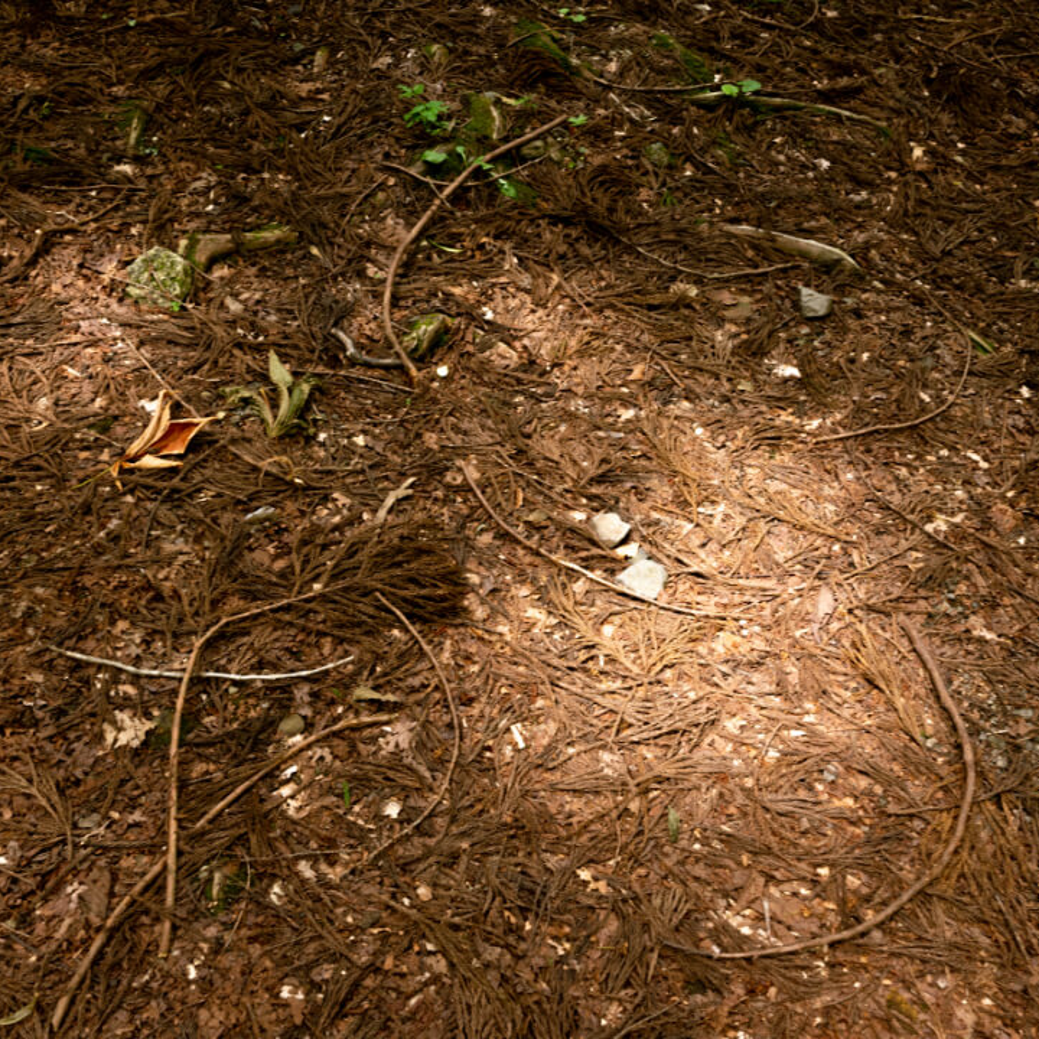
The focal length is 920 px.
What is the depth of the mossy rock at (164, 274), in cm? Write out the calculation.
Endpoints: (127, 273), (194, 273)
Physical size ~ 18.6 cm
Apparent size = 194 - 127 = 67 px
Depth = focal length * physical size / apparent size = 920 * 18.6 / 67 = 255.4 cm
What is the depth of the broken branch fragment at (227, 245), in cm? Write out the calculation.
Endpoints: (178, 248), (295, 240)
Physical size ~ 34.0 cm
Apparent size = sqrt((295 - 178)**2 + (248 - 240)**2) = 117 px
Depth = focal length * physical size / apparent size = 920 * 34.0 / 117 = 267.4 cm
